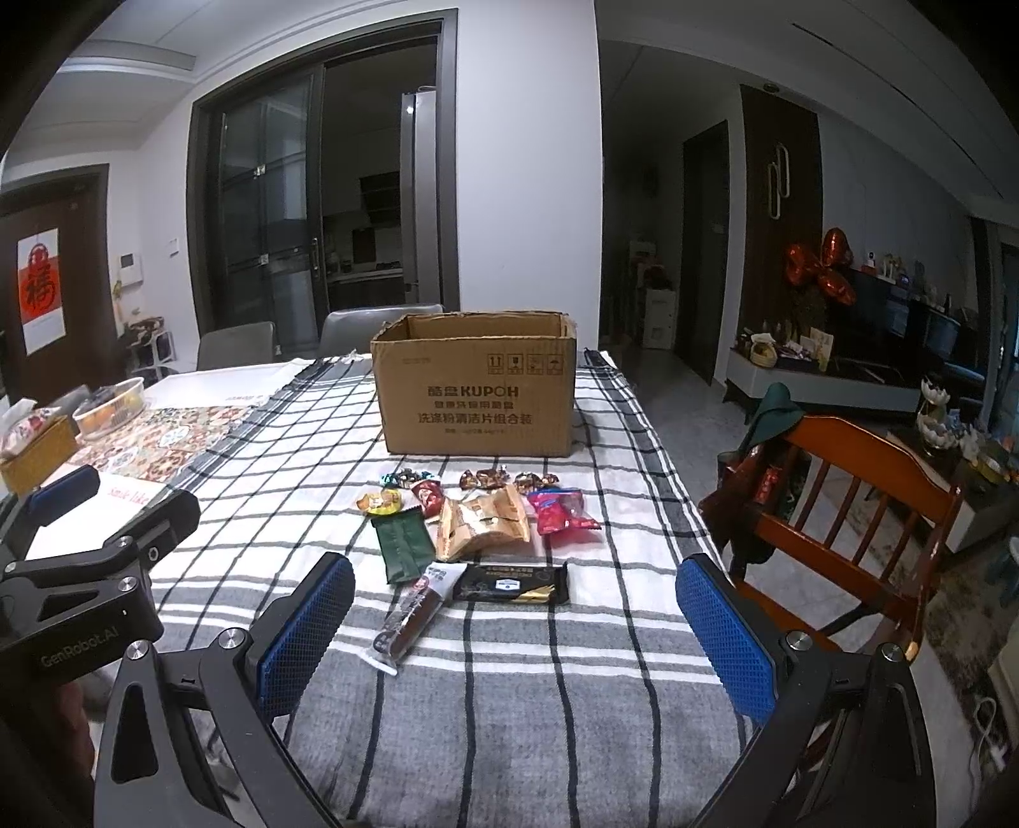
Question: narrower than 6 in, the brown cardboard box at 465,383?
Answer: No

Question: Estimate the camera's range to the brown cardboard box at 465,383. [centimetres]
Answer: 43.7 cm

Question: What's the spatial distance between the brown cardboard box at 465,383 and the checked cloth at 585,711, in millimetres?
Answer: 347 mm

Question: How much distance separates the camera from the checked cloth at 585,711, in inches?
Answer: 8.1 in

